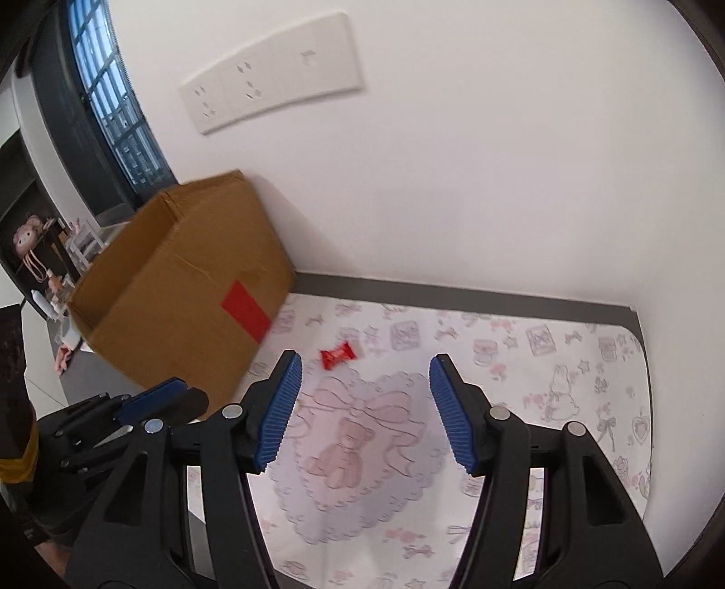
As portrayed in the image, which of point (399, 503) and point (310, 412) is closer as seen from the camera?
point (399, 503)

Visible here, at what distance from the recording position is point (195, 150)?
34.0 centimetres

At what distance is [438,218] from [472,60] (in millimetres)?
193

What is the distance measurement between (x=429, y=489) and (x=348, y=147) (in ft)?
1.257

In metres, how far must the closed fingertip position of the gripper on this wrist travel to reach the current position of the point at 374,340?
0.248

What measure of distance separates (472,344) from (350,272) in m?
0.226

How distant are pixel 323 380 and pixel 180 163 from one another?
424 mm

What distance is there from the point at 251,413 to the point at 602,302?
469 millimetres

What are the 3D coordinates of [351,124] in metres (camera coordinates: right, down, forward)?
(-0.014, -0.172, 0.262)

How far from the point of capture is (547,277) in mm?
330

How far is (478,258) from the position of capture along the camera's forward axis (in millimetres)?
352

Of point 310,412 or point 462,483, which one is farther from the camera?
point 310,412

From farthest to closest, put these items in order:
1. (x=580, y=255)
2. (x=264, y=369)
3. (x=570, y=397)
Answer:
(x=264, y=369)
(x=580, y=255)
(x=570, y=397)

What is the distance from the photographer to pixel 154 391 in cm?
13.6

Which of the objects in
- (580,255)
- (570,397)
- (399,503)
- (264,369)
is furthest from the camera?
(264,369)

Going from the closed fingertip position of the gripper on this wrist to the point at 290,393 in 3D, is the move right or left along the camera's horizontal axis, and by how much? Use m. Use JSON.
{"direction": "left", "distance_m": 0.030}

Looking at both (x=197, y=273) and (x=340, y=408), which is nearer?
(x=197, y=273)

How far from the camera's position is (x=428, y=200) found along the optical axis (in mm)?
310

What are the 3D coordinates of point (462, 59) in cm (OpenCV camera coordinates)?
(8.7, -20.0, 17.4)

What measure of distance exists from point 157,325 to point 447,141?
357 millimetres

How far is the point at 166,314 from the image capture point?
0.246 m

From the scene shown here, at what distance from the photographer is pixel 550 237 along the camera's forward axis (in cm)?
28.4

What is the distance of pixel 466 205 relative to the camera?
0.975 ft

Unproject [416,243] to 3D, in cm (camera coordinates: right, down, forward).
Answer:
(7.0, -5.8, 36.7)

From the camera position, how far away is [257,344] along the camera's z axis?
396 mm

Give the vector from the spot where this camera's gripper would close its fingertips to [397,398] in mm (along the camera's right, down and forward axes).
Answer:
(38, 97, 184)

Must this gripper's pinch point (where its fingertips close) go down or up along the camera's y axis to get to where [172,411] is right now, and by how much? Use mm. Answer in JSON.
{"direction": "down", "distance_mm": 37}
